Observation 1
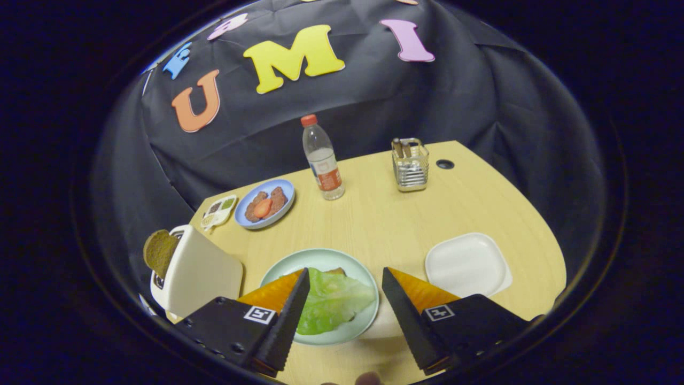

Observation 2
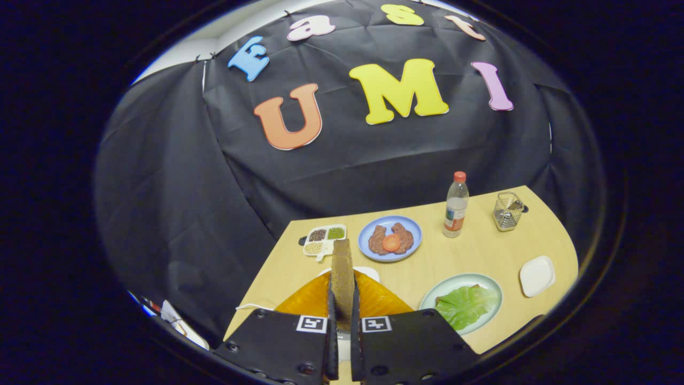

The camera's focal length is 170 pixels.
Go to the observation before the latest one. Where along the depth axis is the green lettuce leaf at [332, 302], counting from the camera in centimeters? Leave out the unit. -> 19.9
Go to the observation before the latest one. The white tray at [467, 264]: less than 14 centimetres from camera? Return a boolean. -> False
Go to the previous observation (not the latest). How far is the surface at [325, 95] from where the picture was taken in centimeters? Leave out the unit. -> 55.4
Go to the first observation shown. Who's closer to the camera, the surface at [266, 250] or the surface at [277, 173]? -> surface at [266, 250]
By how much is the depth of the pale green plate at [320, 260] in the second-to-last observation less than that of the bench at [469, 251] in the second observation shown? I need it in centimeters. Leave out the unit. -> 10.0
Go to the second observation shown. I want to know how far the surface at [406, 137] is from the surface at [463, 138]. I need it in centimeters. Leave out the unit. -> 27.3
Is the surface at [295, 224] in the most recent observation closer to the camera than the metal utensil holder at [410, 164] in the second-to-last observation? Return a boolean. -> False
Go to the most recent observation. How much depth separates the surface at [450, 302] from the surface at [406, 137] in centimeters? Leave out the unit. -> 40.8
